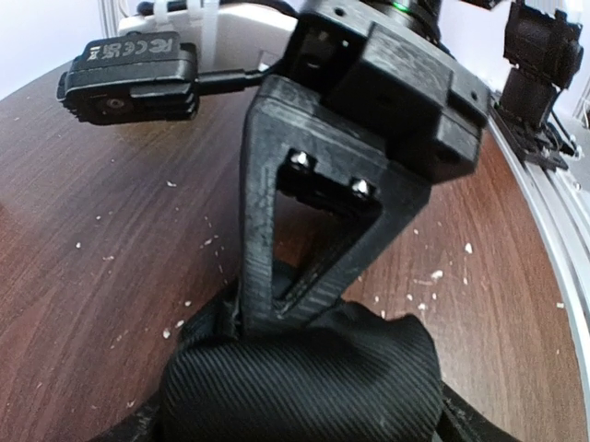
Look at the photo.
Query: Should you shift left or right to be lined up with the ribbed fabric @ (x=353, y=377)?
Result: right
